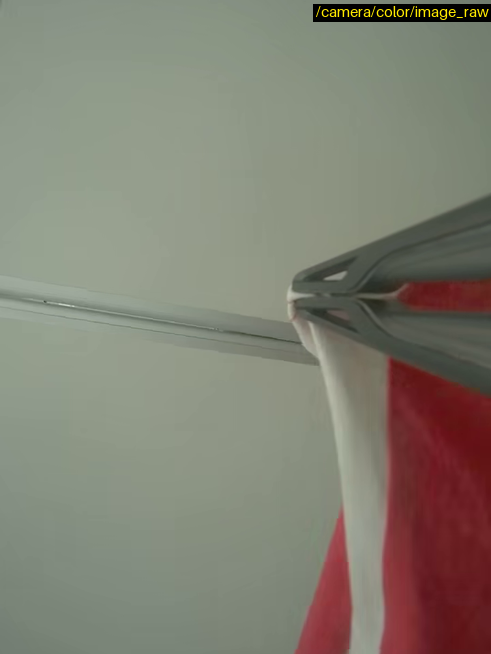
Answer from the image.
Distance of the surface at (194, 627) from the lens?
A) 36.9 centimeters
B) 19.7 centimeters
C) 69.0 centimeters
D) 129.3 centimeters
C
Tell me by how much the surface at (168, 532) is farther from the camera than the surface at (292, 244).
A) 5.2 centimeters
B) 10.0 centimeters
B
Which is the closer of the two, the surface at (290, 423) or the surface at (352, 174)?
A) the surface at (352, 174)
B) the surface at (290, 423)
A
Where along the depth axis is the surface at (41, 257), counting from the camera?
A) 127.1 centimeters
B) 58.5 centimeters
B
